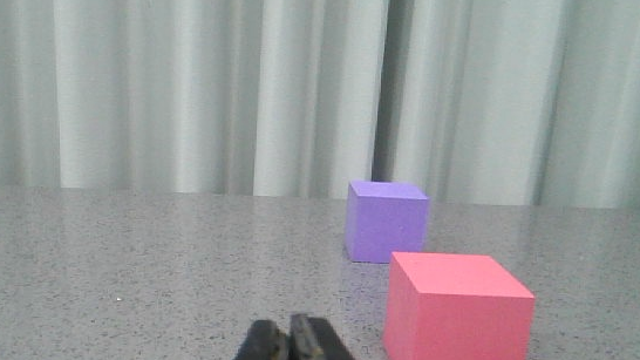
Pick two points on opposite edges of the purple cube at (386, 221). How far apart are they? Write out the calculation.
Actual span ≈ 7.2 cm
Edge pixels: (384, 261), (388, 183)
Apparent span = √((388 - 384)² + (261 - 183)²) = 78 px
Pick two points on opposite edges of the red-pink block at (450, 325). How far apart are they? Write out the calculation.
Actual span ≈ 8.0 cm
Edge pixels: (386, 323), (529, 329)
Apparent span = √((529 - 386)² + (329 - 323)²) = 143 px
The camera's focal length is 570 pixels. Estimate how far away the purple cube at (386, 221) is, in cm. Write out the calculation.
Distance = focal length · actual span / apparent span = 570 · 7.2 / 78 = 52.6 cm
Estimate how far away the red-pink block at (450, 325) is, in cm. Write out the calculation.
Distance = focal length · actual span / apparent span = 570 · 8.0 / 143 = 31.9 cm
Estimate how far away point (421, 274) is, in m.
0.31
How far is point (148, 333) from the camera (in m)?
0.36
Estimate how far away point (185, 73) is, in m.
0.68
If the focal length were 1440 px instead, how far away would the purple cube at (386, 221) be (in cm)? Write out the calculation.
Distance = focal length · actual span / apparent span = 1440 · 7.2 / 78 = 132.9 cm
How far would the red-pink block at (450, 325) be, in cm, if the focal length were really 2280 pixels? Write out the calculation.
Distance = focal length · actual span / apparent span = 2280 · 8.0 / 143 = 127.6 cm
